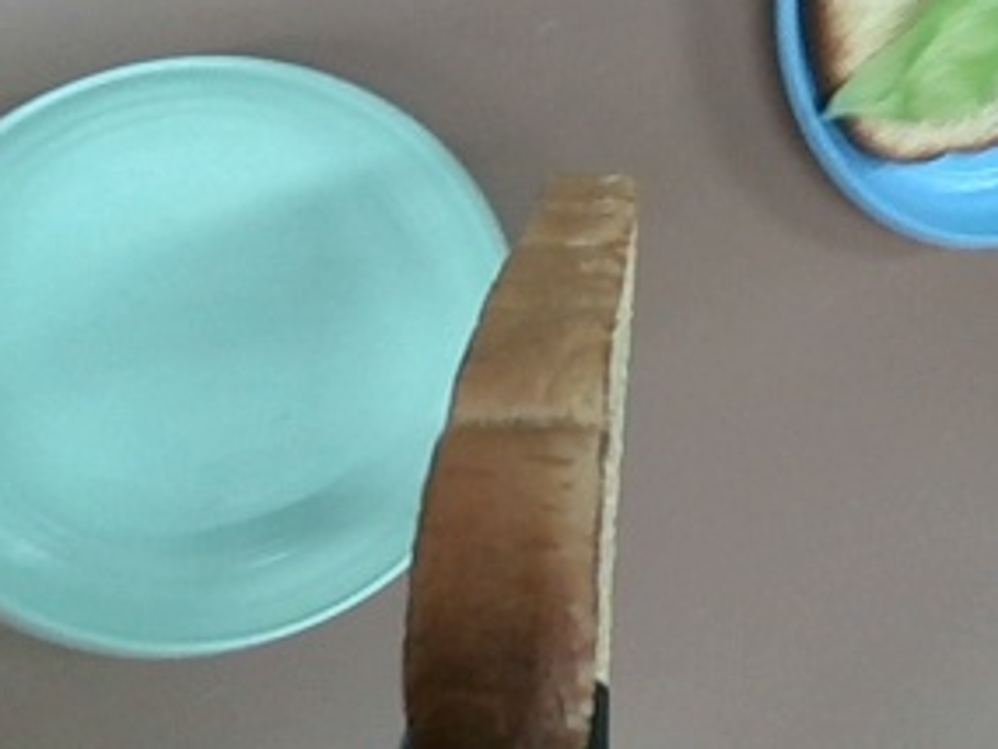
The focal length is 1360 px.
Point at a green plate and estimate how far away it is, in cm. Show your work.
Location: (166, 327)
Endpoints: (66, 643), (249, 62)
Span in pixels = sqrt((249 - 66)**2 + (643 - 62)**2) = 609 px
True span ~ 19.6 cm
Depth = focal length * true span / span in pixels = 1360 * 19.6 / 609 = 43.8 cm
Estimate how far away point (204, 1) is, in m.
0.419
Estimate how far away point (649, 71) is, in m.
0.478
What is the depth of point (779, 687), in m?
0.573
